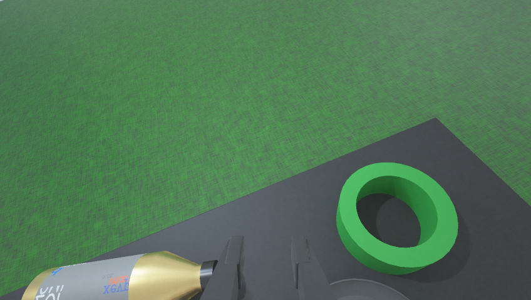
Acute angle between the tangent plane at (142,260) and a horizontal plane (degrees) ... 38
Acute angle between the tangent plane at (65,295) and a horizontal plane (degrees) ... 7
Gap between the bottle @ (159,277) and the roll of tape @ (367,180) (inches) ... 5.5
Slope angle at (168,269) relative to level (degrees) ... 32
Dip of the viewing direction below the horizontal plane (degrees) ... 55
